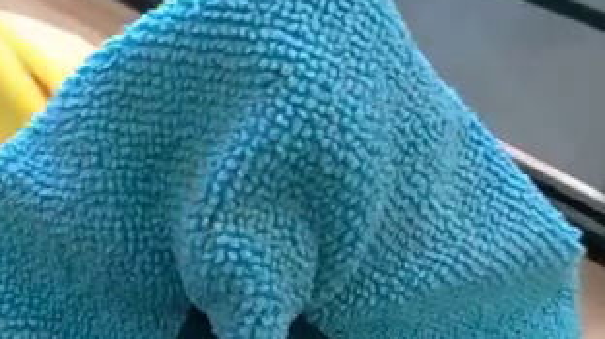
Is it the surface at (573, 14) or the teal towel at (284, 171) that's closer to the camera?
teal towel at (284, 171)
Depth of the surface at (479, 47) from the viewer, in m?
1.719
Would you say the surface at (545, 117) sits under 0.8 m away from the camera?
No
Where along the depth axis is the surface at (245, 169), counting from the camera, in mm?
94
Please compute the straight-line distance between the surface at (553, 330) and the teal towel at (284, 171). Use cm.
6.5
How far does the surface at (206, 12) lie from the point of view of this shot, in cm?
9.7
